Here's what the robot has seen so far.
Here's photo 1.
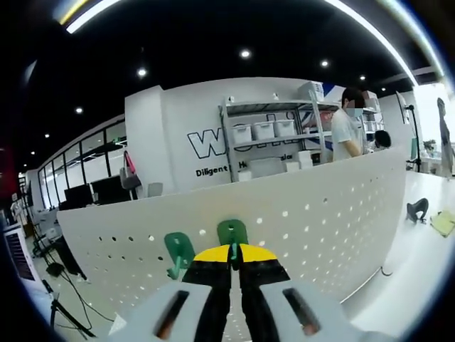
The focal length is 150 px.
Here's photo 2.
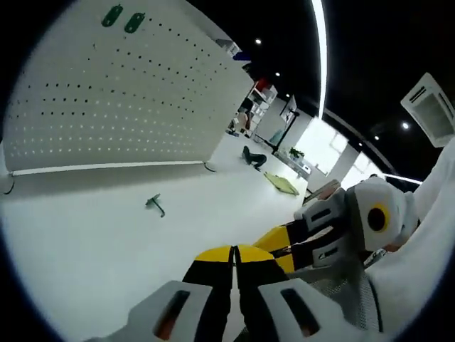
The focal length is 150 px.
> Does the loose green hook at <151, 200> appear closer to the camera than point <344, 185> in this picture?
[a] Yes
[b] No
[a] Yes
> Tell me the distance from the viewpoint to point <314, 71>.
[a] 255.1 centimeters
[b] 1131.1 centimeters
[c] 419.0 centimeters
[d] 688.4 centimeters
[a] 255.1 centimeters
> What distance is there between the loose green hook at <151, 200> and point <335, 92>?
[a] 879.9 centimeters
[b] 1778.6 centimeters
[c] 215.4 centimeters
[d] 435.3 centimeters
[d] 435.3 centimeters
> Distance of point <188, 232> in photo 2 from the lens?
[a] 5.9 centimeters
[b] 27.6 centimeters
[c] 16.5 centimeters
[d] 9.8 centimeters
[b] 27.6 centimeters
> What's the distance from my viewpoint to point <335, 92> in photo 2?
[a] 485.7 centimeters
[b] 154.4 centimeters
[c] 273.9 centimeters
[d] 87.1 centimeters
[c] 273.9 centimeters
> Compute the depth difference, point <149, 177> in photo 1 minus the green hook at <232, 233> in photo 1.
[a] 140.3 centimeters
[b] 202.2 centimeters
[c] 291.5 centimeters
[b] 202.2 centimeters
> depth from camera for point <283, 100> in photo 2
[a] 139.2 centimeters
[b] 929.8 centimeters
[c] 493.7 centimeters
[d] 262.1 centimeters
[c] 493.7 centimeters
